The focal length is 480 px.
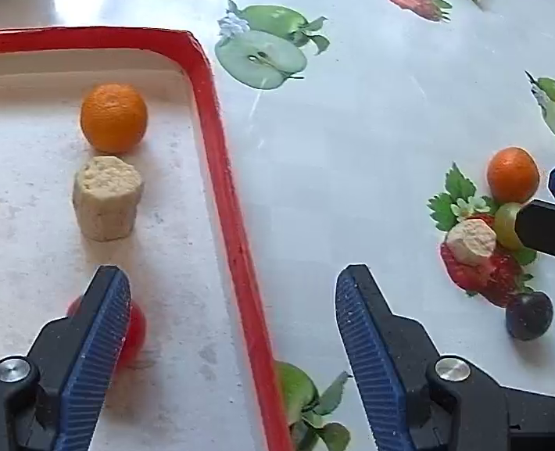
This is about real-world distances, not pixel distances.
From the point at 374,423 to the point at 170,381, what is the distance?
0.120 meters

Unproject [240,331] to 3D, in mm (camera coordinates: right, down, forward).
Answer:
(-16, 47, 209)

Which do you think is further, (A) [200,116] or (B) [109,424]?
(A) [200,116]

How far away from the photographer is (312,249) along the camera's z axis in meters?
0.240

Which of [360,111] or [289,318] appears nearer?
[289,318]

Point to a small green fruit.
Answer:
(508, 220)

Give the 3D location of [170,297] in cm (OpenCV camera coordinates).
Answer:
(-4.6, 3.2, 20.8)

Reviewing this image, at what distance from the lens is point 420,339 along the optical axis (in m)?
0.095

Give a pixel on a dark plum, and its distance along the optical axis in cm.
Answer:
(528, 313), 22.5 cm

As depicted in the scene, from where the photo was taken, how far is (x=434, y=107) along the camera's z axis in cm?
31.9

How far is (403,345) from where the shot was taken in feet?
0.303

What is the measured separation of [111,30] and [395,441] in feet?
0.811

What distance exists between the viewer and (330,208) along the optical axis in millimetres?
255

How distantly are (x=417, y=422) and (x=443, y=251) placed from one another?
0.639 ft

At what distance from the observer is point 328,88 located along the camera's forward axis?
0.302 metres

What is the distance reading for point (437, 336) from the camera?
23.1 centimetres

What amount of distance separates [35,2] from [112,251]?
20.7cm

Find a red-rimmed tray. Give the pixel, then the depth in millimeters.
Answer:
[233, 202], 208 millimeters

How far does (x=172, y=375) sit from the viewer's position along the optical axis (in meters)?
0.191

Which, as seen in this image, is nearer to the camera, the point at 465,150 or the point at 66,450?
the point at 66,450

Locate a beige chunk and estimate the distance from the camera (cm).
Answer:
(471,241), 24.6 cm
